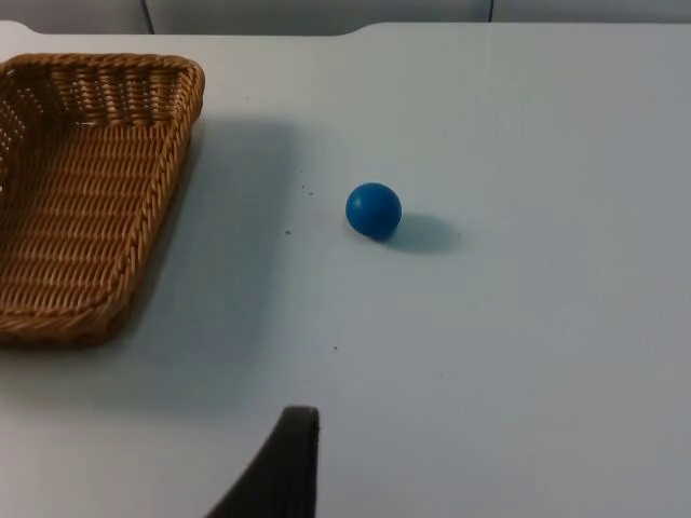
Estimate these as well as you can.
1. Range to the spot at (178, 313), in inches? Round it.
I'd say 18 in.
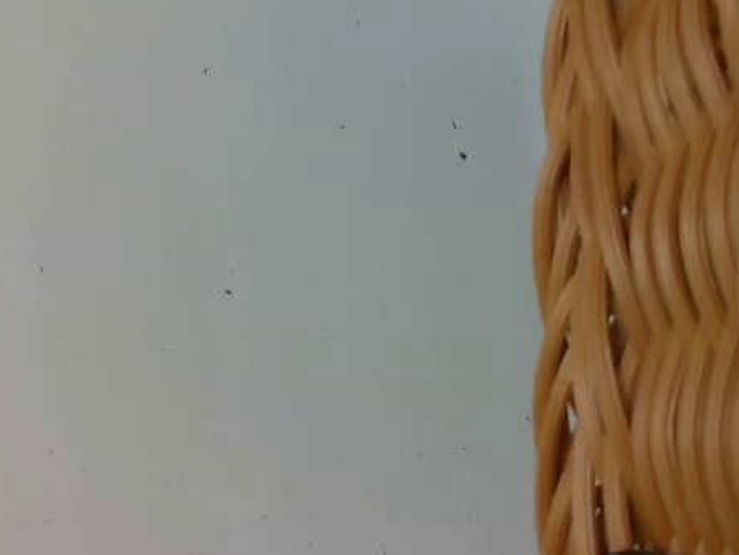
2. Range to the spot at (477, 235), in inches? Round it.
I'd say 13 in.
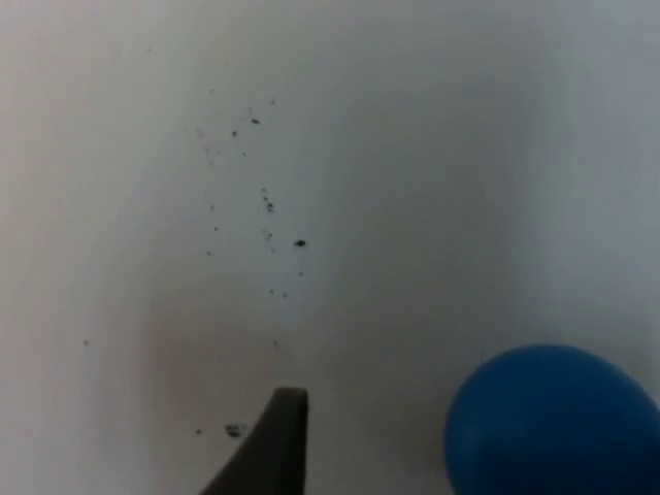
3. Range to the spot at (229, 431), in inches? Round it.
I'd say 6 in.
